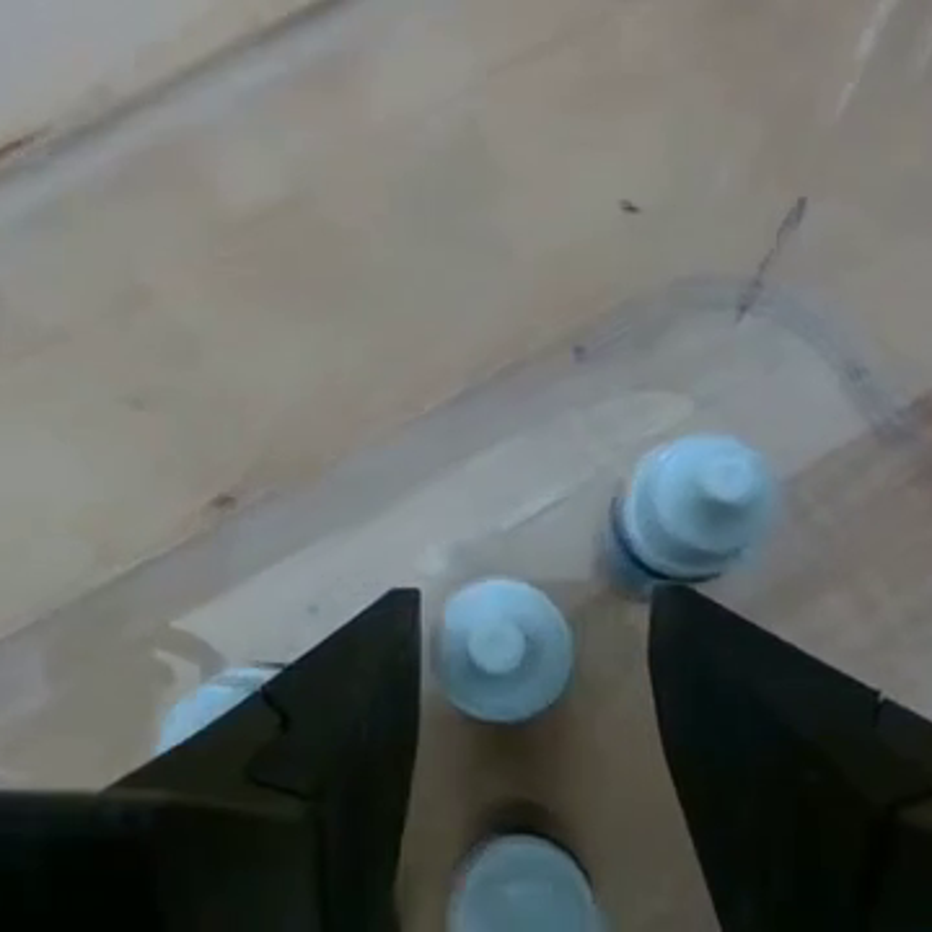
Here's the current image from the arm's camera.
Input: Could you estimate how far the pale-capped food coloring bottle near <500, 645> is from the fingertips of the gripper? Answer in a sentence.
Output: Measured from the fingertips, the pale-capped food coloring bottle near <500, 645> is 0.7cm away.
